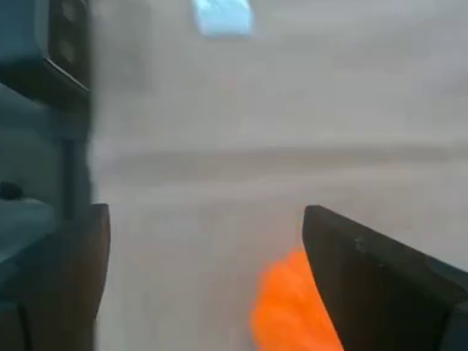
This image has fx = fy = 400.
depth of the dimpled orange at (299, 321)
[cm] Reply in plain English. Roughly 14.0 cm from the viewpoint.
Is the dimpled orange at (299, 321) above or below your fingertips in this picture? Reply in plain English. In the picture, the dimpled orange at (299, 321) is below the fingertips.
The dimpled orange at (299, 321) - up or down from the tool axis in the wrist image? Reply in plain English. Head down to aim at the dimpled orange at (299, 321).
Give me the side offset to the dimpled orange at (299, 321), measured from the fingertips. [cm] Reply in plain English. Close to 3.3 cm right.
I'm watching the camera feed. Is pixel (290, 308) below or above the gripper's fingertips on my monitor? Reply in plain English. In the image, pixel (290, 308) is below the gripper's fingertips.
